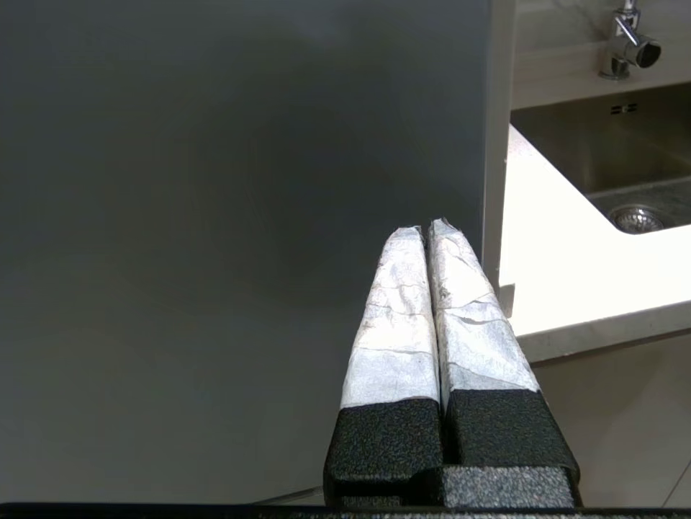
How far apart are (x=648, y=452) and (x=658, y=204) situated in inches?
19.16

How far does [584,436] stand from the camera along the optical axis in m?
0.542

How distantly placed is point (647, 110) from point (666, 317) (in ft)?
1.921

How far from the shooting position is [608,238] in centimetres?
46.8

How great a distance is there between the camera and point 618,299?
40.1 cm

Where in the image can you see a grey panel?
[173,216]

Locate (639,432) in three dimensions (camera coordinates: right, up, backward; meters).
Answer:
(0.371, -0.219, -0.554)

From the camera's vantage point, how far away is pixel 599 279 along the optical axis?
16.69 inches

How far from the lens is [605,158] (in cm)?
85.4

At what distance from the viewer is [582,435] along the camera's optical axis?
1.775ft

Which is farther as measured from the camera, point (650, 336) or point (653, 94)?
point (653, 94)

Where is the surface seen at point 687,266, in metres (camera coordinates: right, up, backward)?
(0.326, -0.006, -0.418)

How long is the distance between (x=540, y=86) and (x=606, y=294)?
1.776 ft

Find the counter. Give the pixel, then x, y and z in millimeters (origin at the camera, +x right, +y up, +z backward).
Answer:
(605,266), at (255, -7, -436)

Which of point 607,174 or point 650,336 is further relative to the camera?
point 607,174

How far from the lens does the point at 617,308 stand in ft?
1.290

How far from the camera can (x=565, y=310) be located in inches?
15.75

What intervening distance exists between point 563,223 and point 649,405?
24.4 cm

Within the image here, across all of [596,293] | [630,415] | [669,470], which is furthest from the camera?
[669,470]
